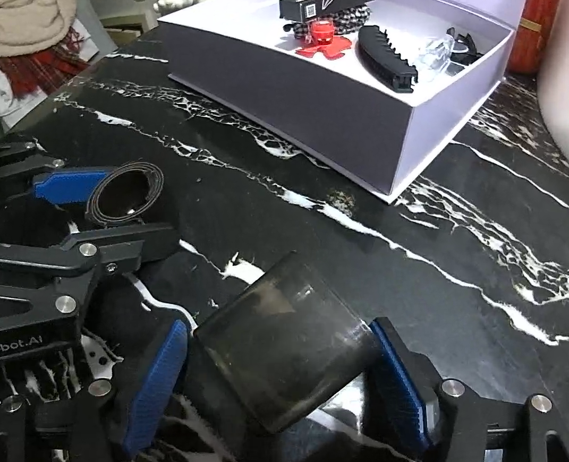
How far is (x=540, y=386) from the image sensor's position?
0.330 feet

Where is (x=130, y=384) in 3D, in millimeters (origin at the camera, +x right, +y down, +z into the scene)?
(-41, 41, 73)

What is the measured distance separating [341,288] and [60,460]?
5.93 inches

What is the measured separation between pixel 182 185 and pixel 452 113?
6.36 inches

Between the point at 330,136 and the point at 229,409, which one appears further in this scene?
the point at 330,136

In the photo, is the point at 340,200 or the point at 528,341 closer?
the point at 528,341

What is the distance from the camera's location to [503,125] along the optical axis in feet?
0.671

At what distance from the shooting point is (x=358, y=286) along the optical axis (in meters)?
0.137

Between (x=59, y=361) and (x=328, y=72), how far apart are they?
18.5 cm

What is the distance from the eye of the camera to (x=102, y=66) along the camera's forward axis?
0.308m

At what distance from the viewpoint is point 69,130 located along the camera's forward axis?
0.229 m

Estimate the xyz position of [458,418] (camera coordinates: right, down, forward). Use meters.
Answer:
(0.042, 0.044, 0.060)

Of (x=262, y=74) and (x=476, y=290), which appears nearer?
(x=476, y=290)

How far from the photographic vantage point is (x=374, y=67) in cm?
23.1

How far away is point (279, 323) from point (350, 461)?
0.061 meters

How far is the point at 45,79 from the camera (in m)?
0.625

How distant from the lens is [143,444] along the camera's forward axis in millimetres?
64

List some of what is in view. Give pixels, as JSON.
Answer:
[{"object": "smoky dark glass cup", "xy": [283, 353]}]
